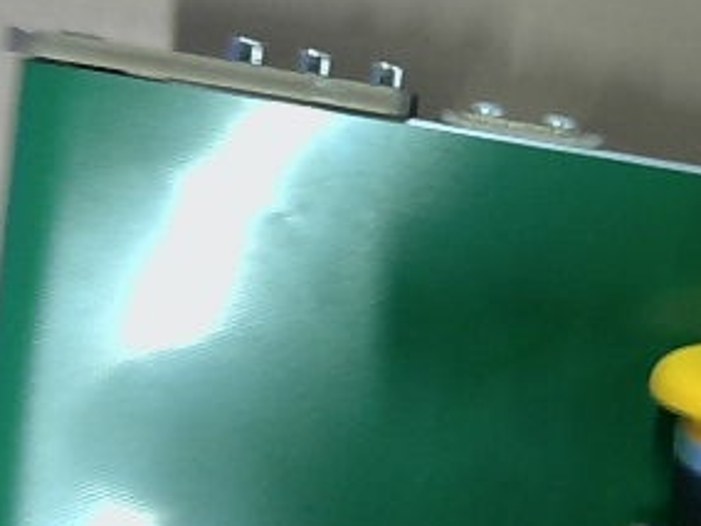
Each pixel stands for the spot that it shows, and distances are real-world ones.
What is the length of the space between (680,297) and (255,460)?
10.0 cm

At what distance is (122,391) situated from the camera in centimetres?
26.2

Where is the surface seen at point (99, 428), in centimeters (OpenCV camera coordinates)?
(-5.4, 3.6, 26.4)

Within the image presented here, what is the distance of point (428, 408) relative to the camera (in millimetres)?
255

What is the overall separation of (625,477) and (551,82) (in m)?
0.11

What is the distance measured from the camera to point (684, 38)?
30.2cm

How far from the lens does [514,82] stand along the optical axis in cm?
31.1

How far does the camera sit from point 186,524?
26.5 cm

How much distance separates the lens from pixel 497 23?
1.014 ft

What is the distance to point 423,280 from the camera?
0.25 meters

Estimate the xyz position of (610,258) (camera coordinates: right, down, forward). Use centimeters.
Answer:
(5.7, -0.1, 24.5)

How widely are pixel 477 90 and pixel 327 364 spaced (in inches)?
3.86

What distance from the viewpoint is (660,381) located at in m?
0.24

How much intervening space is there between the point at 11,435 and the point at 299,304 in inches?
2.73

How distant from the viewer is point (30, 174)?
259mm

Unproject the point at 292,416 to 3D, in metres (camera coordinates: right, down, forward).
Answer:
(-0.012, 0.033, 0.259)

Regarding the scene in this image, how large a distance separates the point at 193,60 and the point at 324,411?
0.08 m
